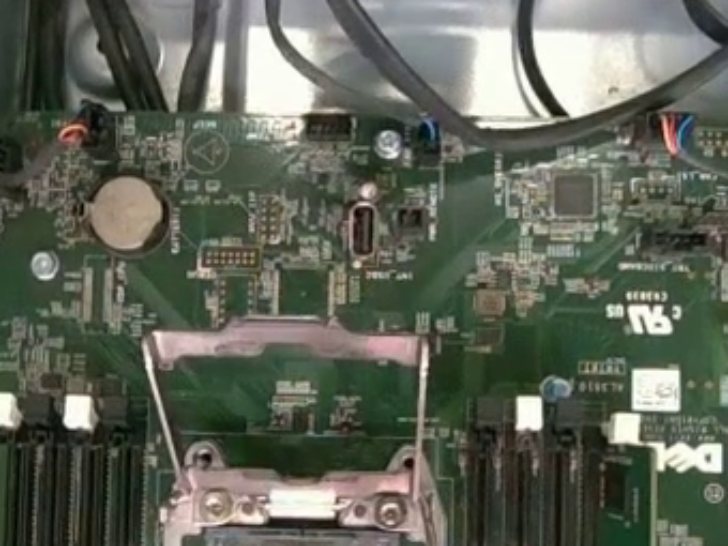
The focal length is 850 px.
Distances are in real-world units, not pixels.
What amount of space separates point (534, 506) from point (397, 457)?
38 millimetres

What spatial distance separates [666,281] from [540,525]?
0.075 metres

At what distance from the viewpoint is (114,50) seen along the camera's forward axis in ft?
0.833

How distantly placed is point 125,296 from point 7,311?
3.3 cm

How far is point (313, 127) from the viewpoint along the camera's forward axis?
0.236 m

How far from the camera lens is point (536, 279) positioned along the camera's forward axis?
23.3 centimetres

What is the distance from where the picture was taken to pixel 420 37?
0.845 ft

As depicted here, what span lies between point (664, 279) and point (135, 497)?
6.09 inches

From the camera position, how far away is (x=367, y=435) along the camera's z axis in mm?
227

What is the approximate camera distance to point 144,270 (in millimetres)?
235

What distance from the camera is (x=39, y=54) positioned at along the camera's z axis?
0.847 ft

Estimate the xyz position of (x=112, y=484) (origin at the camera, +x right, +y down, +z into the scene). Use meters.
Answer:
(-0.068, 0.057, 0.224)

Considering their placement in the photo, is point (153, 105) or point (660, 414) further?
point (153, 105)

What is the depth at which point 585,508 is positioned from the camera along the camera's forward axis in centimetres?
21.9

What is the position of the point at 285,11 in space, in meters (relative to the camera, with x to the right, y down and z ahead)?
(-0.023, -0.077, 0.261)

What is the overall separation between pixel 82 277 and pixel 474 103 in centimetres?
12.2

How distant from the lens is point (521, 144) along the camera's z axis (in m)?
0.228

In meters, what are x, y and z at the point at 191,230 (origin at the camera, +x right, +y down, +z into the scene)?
(-0.048, -0.012, 0.237)

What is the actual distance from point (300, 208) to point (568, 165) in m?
0.075
